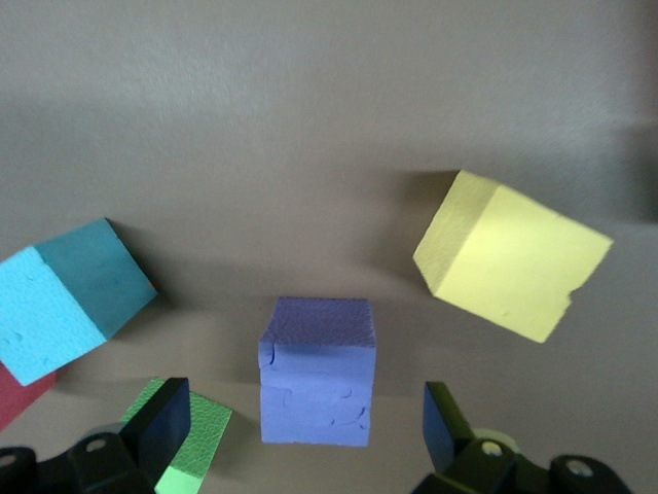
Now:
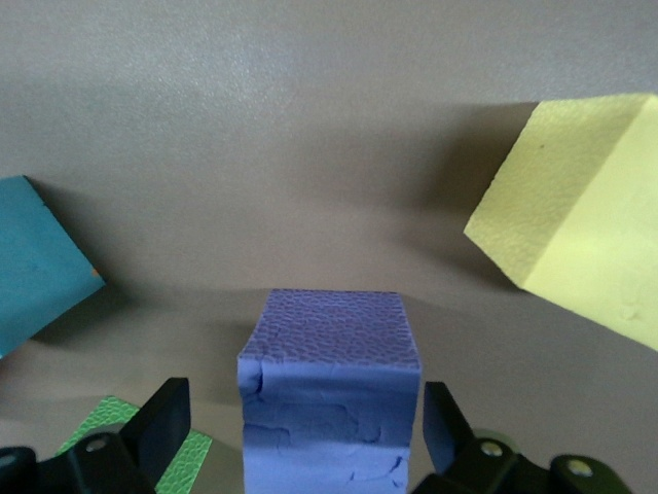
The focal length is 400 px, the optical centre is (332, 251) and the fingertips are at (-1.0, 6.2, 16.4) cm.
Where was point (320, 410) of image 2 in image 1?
[312, 376]
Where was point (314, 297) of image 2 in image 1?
[308, 303]
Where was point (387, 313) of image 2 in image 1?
[358, 313]
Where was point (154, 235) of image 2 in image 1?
[194, 258]
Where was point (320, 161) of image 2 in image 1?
[312, 209]
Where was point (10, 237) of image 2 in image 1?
[100, 261]
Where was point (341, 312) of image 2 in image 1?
[327, 312]
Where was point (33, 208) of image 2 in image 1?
[112, 240]
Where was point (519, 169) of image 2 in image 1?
[445, 216]
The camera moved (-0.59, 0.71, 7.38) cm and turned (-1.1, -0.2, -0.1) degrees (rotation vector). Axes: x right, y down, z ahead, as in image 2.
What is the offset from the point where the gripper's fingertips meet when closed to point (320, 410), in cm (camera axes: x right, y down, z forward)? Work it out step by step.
Match in image 1: (312, 376)
Lens distortion: small
Corrected for the turn = (312, 376) rotated by (1.1, 0.2, 0.1) degrees = (313, 368)
Disparity in y = 368 - 410 = -42 px
Pixels from centre = 368 - 251 = 117 px
Depth = (focal length * move down - pixels from centre * move ahead) / disparity = (400 * 0.71 - 117 * 7.38) / (-42) = (284 - 863.46) / (-42) = -579.46 / (-42) = 13.8 cm
Right of the camera = (x - centre x) * depth / focal length = (320 - 332) * 13.8 / 400 = -0.4 cm
Down from the camera = (y - centre y) * depth / focal length = (410 - 251) * 13.8 / 400 = 5.5 cm
Offset = (right, down, depth) - fingertips = (-0.4, 5.5, 13.8) - (-1.0, 6.2, 16.4) = (0.6, -0.7, -2.6) cm
Would the fingertips close on that exact spot? maybe
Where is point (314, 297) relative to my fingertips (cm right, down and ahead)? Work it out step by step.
Match in image 1: (308, 303)
Lens distortion: small
Corrected for the turn = (308, 303) rotated by (1.1, 0.2, 0.1) degrees = (309, 295)
Disparity in x = 309 - 314 = -5 px, too small to triangulate
Estimated depth ~ 17.6 cm
Right of the camera = (x - centre x) * depth / focal length = (314 - 332) * 17.6 / 400 = -0.8 cm
Down from the camera = (y - centre y) * depth / focal length = (297 - 251) * 17.6 / 400 = 2.0 cm
Offset = (right, down, depth) - fingertips = (-0.8, 2.0, 17.6) - (-1.0, 6.2, 16.4) = (0.2, -4.2, 1.2) cm
Would the fingertips close on that exact spot? no
